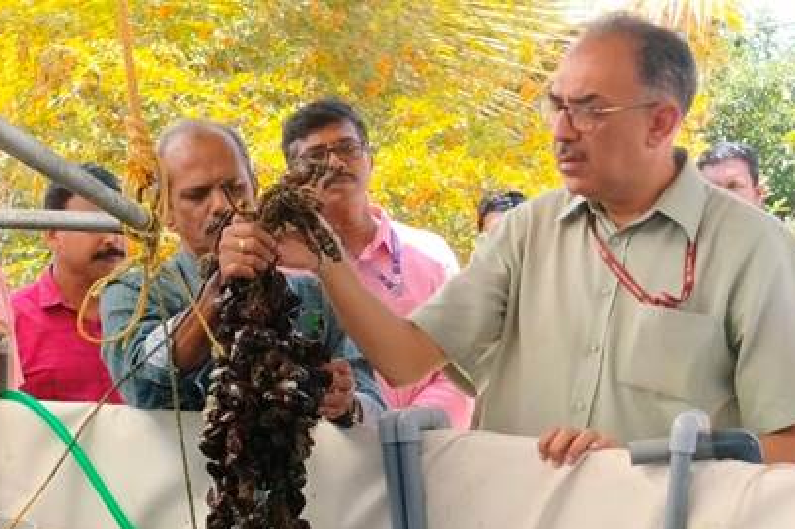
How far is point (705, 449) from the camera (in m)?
3.506
